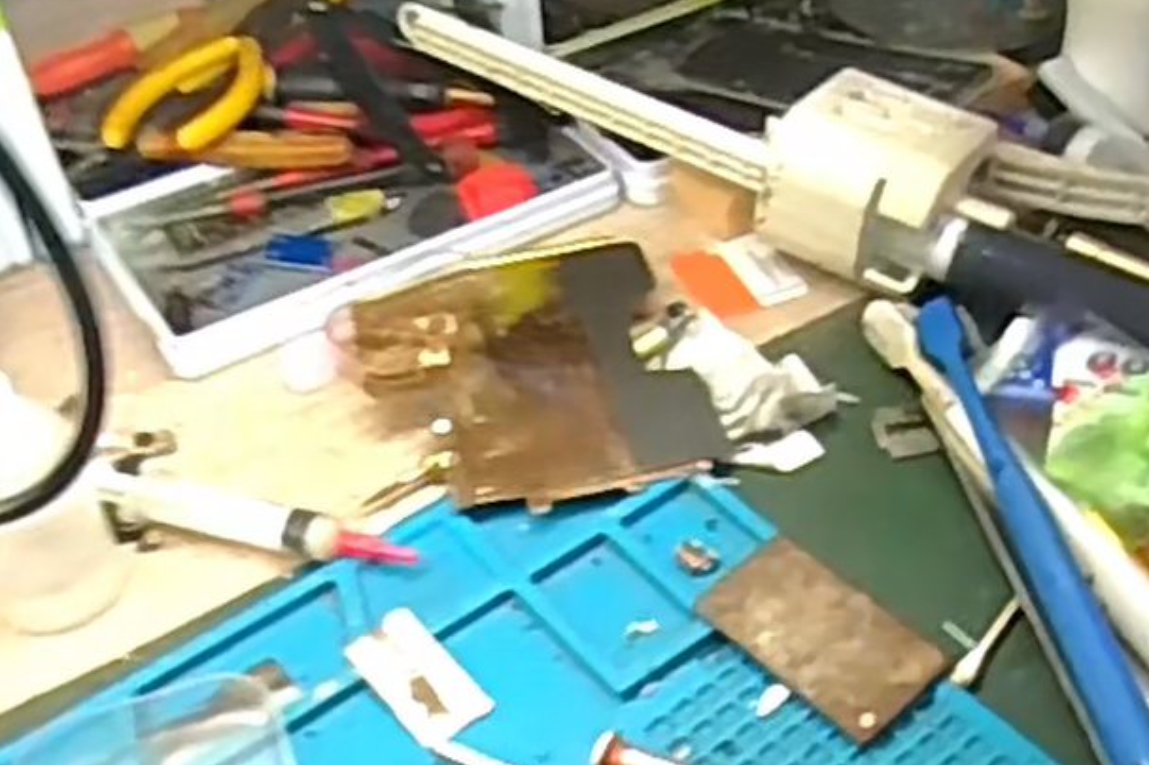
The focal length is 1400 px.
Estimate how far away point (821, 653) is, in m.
0.371
